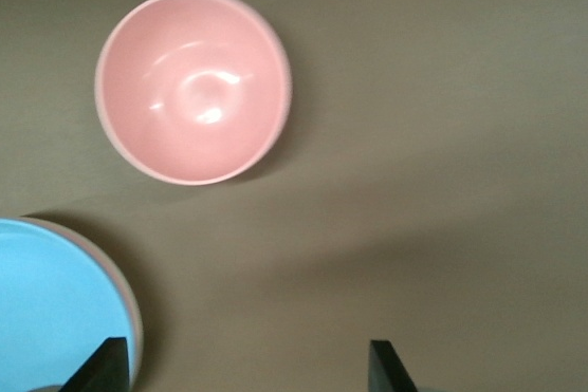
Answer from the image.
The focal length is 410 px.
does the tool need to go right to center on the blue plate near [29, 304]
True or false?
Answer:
False.
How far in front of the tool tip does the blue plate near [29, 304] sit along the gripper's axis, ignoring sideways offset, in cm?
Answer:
Approx. 18.2 centimeters.
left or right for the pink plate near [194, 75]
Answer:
Left.
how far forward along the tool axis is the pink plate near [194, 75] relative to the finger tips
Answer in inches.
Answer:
Approx. 7.2 inches.
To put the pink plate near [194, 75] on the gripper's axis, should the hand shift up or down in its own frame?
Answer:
Up.
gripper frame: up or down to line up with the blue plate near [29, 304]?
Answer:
Down.
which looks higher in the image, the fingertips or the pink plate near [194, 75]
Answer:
The pink plate near [194, 75].
